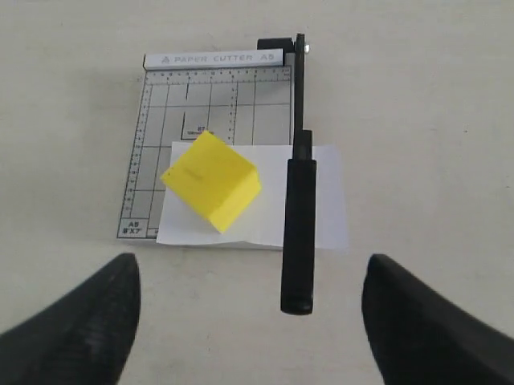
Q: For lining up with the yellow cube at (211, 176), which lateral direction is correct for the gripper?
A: left
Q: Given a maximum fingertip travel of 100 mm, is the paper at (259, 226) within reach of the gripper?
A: nope
